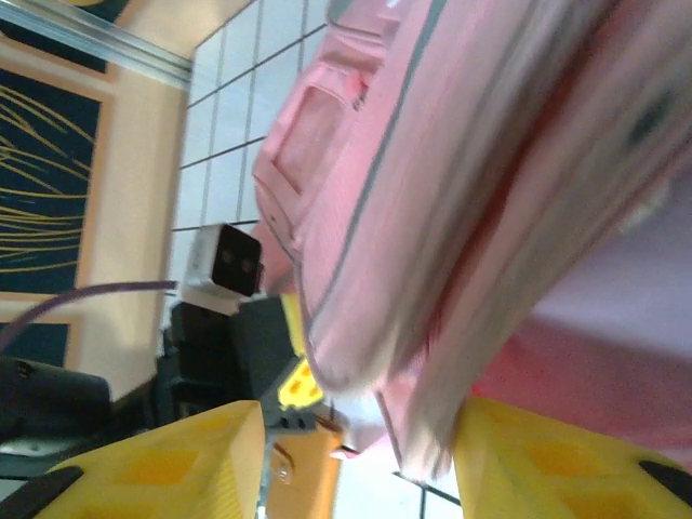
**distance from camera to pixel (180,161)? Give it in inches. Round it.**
27 in.

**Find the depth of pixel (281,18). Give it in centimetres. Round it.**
50 cm.

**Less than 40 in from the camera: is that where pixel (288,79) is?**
Yes.

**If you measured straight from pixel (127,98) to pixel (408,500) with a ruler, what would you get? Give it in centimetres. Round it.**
71 cm.

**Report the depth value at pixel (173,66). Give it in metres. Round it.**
0.72 m.

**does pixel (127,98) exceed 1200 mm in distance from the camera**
No.

